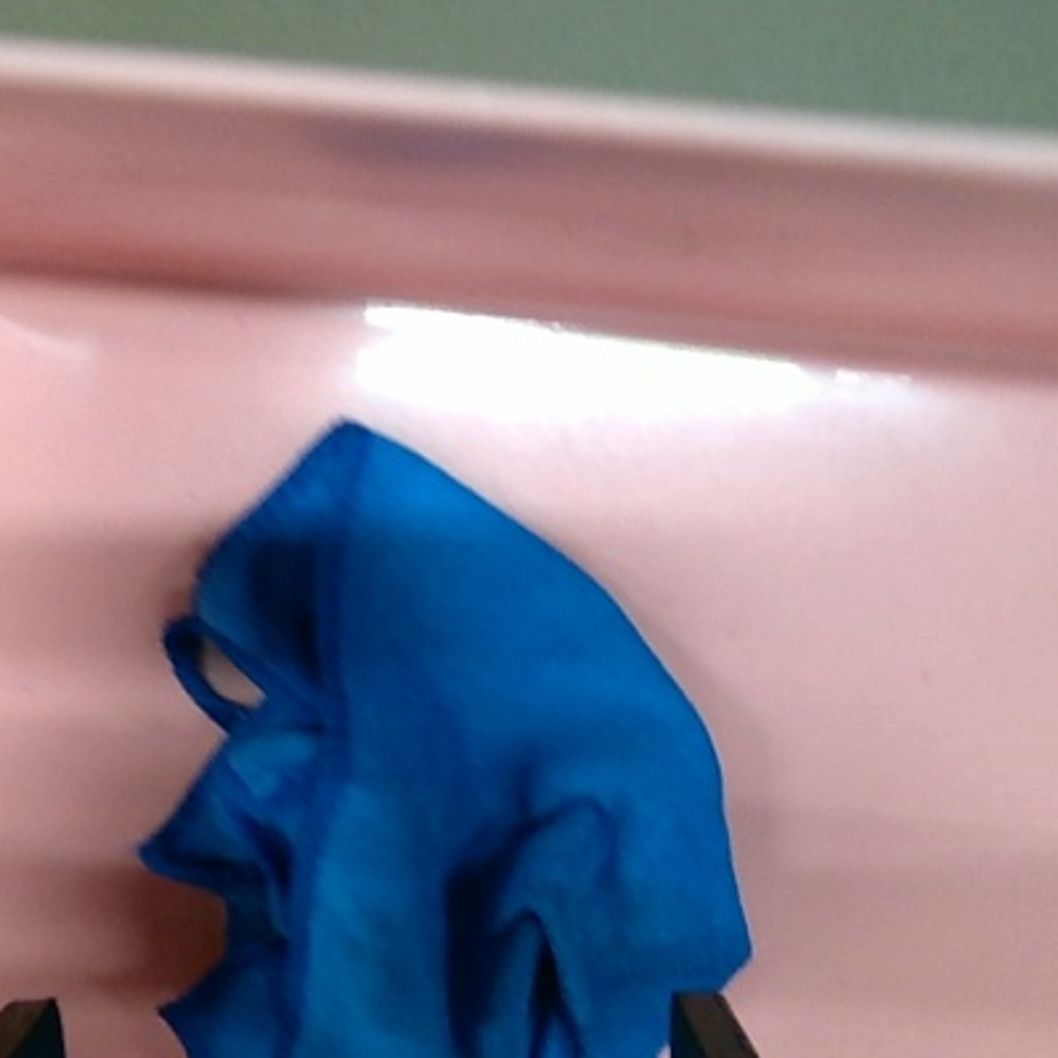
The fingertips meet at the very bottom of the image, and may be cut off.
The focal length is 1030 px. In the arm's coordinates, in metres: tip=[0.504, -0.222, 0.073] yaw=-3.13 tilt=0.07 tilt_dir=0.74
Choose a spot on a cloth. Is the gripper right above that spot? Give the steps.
Cloth: pixel (457, 833)
Spot straight below the gripper: (386, 928)
Gap right in the picture ≈ 0.013 m
Gap up in the picture ≈ 0.013 m
Picture right, in the arm's axes = (cos(yaw), sin(yaw)) = (cos(-3.13), sin(-3.13)) = (-1.000, -0.012)
Picture up, in the arm's axes = (-sin(yaw), cos(yaw)) = (0.012, -1.000)
Move = gap right × picture right + gap up × picture up = 0.013 × (-1.000, -0.012) + 0.013 × (0.012, -1.000) = (-0.013, -0.013) m
New position = tip + move = (0.504, -0.222) + (-0.013, -0.013) = (0.491, -0.235) m
Distance to move = √((-0.013)² + (-0.013)²) = 0.018 m
Lined up (within 0.02 m)? 0.018 < 0.02, so yes
